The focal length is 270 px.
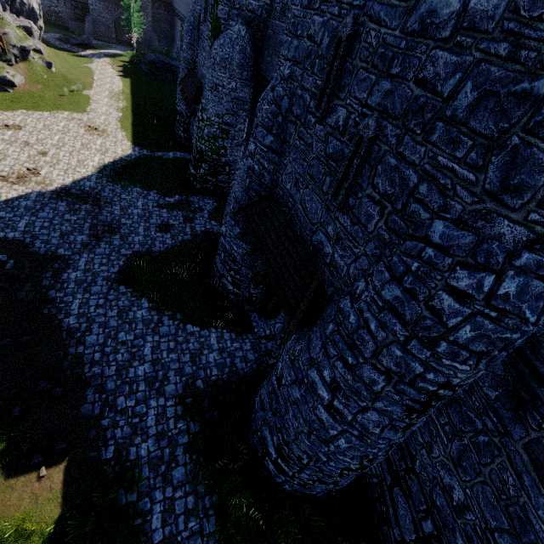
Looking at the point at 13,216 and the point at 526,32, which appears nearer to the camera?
the point at 526,32

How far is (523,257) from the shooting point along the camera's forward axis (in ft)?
12.2

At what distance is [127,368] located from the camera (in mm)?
10648

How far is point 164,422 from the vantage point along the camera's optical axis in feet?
31.9

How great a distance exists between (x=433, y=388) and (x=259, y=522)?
7.45m

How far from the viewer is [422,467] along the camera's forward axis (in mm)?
7777

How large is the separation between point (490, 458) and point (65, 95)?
39.6 m

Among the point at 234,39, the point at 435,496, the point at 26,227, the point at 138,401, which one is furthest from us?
the point at 234,39

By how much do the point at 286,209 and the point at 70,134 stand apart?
22.5m

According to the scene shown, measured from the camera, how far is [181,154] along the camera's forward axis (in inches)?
982

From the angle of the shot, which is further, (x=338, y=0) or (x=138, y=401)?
(x=138, y=401)

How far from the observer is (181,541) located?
7.83 metres

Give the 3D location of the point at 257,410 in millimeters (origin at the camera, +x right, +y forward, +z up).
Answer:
(-527, 10219, -5189)

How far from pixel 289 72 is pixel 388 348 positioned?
8767mm

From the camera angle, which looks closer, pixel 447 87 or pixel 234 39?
pixel 447 87

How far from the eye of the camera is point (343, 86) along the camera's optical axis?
258 inches

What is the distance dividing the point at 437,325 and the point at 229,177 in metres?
20.0

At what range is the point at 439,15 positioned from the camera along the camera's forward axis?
4398 millimetres

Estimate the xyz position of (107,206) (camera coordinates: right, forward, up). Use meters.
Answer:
(-10.30, 17.03, 4.07)

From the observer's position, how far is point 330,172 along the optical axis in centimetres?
725

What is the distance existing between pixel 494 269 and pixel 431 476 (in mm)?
6736

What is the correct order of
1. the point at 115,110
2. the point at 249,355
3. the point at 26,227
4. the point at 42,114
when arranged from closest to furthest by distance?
the point at 249,355 → the point at 26,227 → the point at 42,114 → the point at 115,110

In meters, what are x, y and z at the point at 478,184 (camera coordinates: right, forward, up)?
(3.09, 4.05, 1.30)
